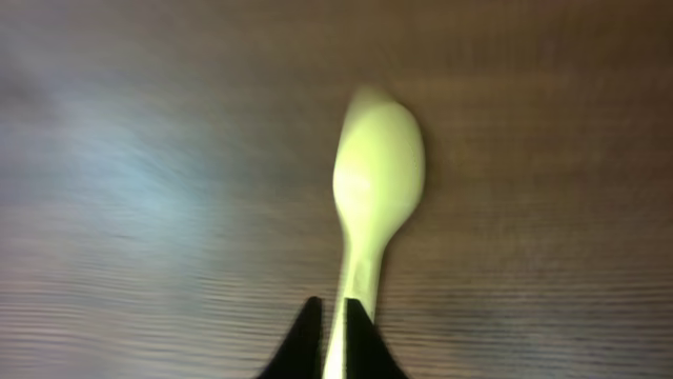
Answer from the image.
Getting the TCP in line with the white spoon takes 1.6cm to the right and 2.8cm up.
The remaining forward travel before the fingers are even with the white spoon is 3.9cm.
